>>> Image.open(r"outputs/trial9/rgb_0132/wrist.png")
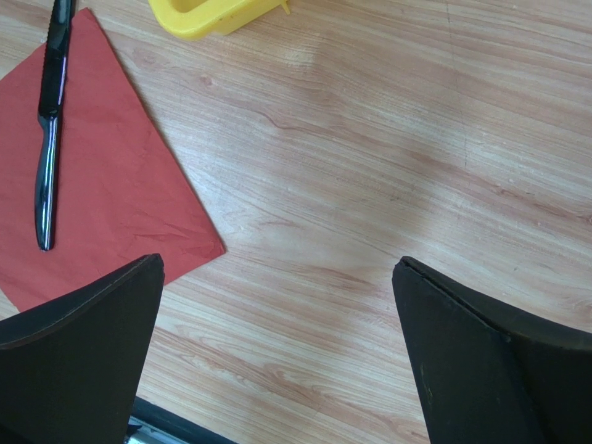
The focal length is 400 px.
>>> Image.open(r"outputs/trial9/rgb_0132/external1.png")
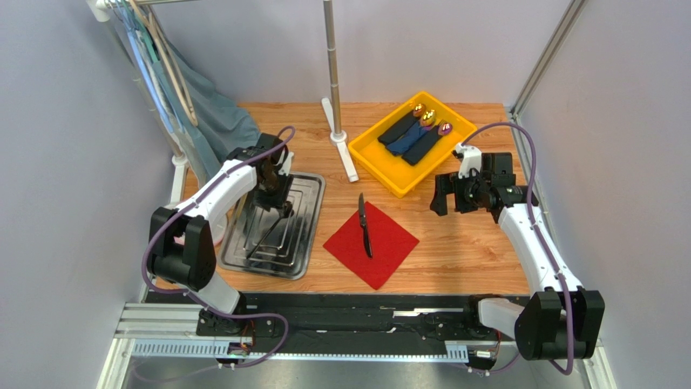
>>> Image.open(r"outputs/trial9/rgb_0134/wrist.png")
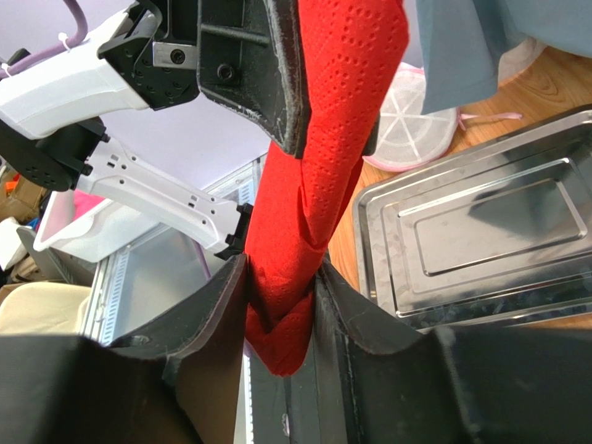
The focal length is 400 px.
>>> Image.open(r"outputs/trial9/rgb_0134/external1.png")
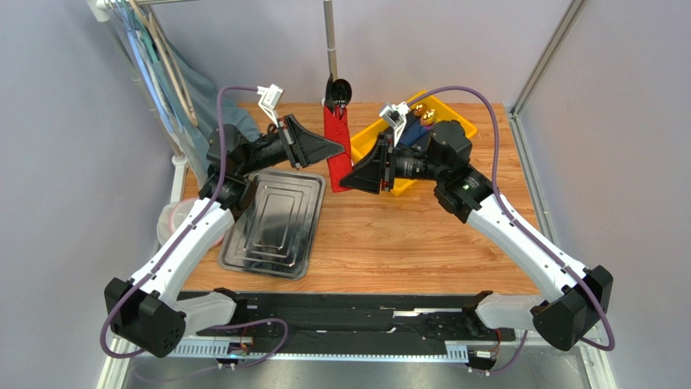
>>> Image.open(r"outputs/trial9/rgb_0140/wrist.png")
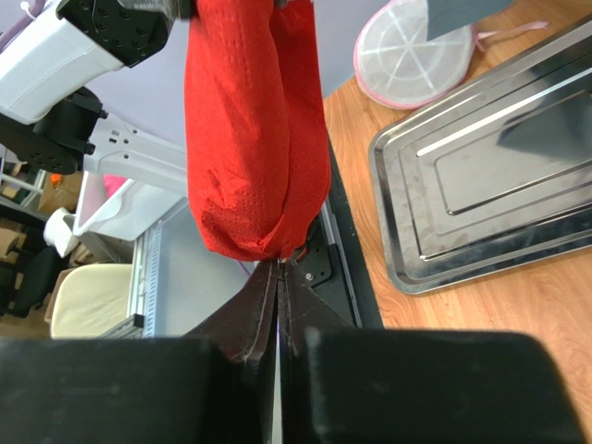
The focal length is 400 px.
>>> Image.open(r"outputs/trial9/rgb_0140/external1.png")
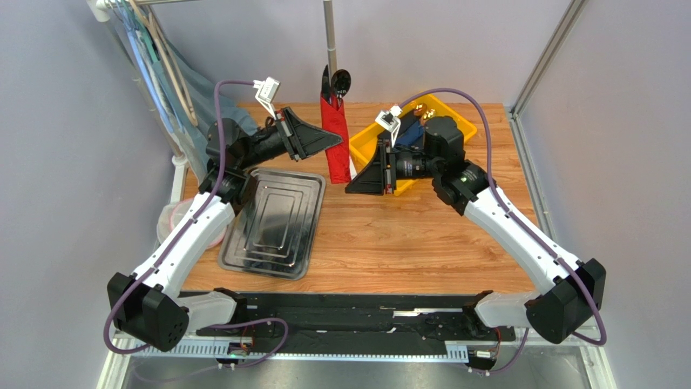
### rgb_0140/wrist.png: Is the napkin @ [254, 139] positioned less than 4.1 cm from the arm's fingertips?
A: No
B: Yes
A

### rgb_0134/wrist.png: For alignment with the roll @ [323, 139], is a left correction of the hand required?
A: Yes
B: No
B

